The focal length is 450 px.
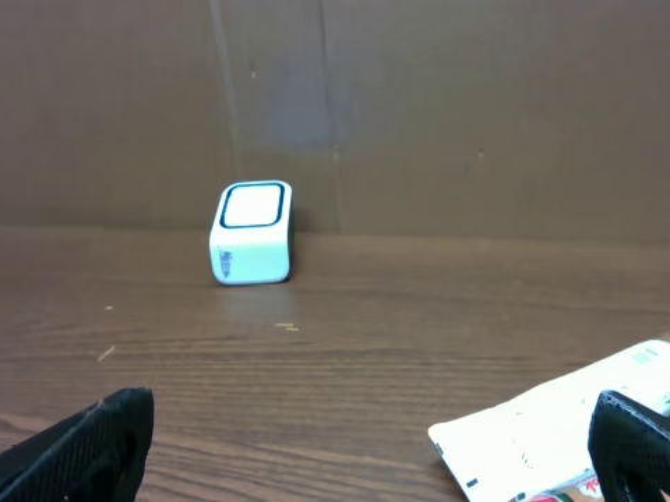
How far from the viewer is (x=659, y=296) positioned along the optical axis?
0.443 meters

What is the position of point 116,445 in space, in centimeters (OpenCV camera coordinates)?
(-4.0, 3.6, 8.7)

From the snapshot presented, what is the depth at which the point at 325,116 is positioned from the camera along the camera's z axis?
0.600m

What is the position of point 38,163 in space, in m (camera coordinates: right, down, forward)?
(-0.478, -0.141, 0.764)

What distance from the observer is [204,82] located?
626 millimetres

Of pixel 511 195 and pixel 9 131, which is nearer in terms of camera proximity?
pixel 511 195

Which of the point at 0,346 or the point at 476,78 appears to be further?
the point at 476,78

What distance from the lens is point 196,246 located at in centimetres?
65.8

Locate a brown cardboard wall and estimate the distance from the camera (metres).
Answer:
(485, 112), 0.543 metres

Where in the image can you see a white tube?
(582, 416)

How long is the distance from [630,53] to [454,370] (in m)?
0.408

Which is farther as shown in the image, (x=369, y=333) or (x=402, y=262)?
(x=402, y=262)

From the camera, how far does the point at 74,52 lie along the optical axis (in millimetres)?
663

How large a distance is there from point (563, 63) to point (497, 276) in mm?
258

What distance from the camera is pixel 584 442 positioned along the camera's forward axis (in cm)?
26.1

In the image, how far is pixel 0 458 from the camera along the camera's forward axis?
6.8 centimetres

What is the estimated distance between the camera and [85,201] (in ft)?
2.525

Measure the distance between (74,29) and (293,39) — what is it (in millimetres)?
320

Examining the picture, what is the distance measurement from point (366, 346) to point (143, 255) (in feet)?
1.242
